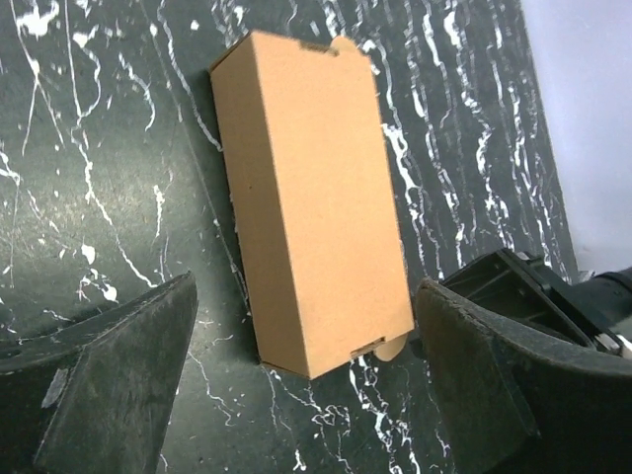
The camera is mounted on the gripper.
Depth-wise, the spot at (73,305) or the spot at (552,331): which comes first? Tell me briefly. The spot at (73,305) is closer.
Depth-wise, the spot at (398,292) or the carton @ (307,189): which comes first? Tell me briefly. The carton @ (307,189) is closer.
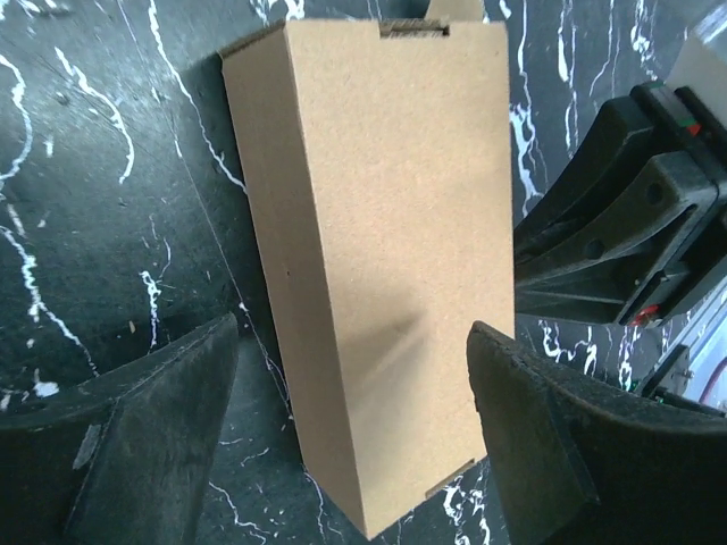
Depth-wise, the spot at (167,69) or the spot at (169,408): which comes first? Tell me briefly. The spot at (169,408) is closer.
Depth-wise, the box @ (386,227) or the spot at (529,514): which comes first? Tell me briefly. The spot at (529,514) is closer.
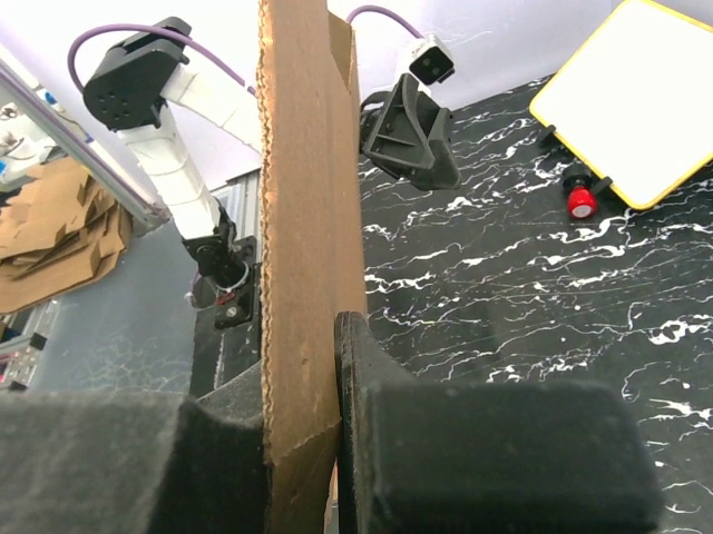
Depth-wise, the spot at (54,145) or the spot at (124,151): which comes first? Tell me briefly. The spot at (124,151) is closer.
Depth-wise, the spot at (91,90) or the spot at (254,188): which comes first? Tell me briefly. The spot at (91,90) is closer.
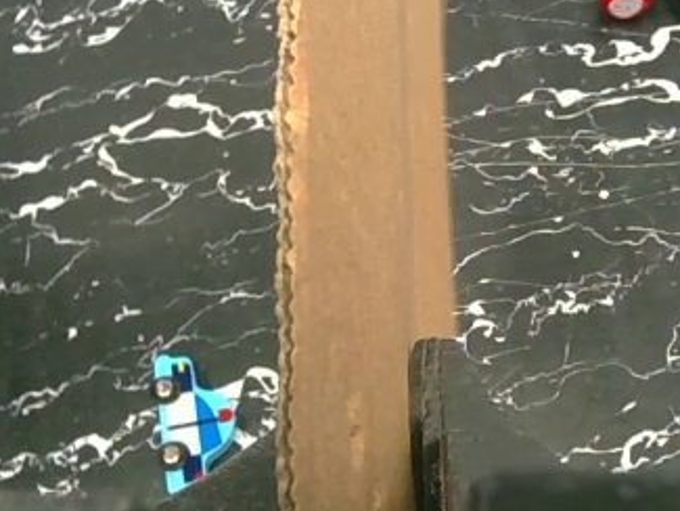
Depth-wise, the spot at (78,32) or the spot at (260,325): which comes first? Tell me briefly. The spot at (260,325) is closer.
